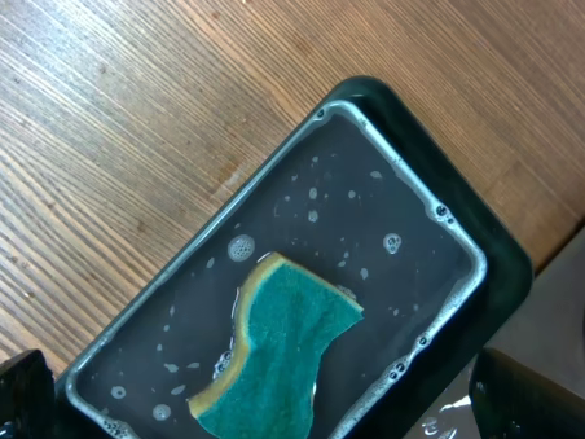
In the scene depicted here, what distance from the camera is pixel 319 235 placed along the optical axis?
277mm

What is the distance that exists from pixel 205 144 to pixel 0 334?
0.167 meters

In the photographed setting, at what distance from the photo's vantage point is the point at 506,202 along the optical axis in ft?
1.046

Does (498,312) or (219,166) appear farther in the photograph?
(498,312)

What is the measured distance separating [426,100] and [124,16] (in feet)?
0.654

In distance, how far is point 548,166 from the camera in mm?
325

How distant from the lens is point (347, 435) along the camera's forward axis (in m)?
0.295

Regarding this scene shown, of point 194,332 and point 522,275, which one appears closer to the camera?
point 194,332

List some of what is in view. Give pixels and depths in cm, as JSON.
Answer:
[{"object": "sponge", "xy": [287, 346], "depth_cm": 25.3}]

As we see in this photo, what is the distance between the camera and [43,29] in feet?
0.738

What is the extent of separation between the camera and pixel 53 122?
0.759 feet

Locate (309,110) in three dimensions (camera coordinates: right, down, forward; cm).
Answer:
(1.1, -7.0, 27.2)

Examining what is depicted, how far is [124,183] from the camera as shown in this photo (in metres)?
0.246

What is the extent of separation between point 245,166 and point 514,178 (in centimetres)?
19.9

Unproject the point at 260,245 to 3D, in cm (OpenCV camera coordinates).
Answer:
(-2.1, 1.6, 26.7)

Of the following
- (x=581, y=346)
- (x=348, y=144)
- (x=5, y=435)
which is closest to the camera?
(x=5, y=435)

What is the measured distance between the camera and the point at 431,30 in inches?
11.39

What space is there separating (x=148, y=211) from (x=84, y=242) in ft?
0.137
